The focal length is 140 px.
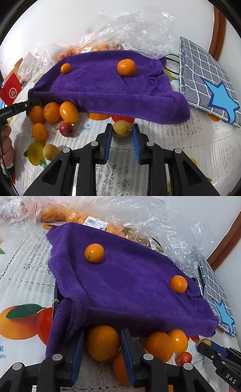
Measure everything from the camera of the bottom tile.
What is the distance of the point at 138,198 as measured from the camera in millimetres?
342

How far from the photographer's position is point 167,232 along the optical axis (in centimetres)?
36.4

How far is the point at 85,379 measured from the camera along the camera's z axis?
0.10 metres

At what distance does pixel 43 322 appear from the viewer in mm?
116

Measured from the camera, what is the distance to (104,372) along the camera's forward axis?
0.11 metres

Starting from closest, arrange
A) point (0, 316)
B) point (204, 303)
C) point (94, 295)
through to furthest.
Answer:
point (0, 316) → point (94, 295) → point (204, 303)

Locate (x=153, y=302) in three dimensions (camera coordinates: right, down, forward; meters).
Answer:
(0.056, 0.014, 0.224)

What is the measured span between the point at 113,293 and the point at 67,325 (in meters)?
0.10

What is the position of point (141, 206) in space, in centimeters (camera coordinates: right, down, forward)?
(7.5, -27.0, 35.5)

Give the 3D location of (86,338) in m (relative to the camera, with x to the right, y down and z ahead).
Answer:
(-0.030, 0.040, 0.113)

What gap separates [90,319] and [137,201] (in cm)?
39.8

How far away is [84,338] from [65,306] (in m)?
0.04

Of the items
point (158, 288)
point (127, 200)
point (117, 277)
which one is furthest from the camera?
point (127, 200)

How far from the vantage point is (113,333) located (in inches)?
4.50

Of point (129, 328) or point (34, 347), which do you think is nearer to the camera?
point (34, 347)

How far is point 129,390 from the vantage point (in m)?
0.11

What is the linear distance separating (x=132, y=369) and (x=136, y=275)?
0.20m

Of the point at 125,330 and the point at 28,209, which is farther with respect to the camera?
the point at 28,209

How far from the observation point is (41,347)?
0.323 ft

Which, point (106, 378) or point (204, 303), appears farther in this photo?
point (204, 303)

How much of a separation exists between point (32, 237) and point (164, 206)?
425mm

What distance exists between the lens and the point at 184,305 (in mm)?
272

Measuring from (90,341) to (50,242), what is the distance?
0.659 ft
